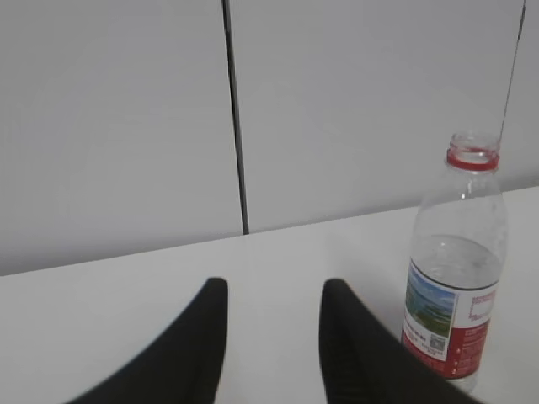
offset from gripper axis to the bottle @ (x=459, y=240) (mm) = right: 123 / down: 59
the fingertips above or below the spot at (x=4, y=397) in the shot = above
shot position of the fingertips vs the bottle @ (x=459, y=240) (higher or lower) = lower
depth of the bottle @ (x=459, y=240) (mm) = 277
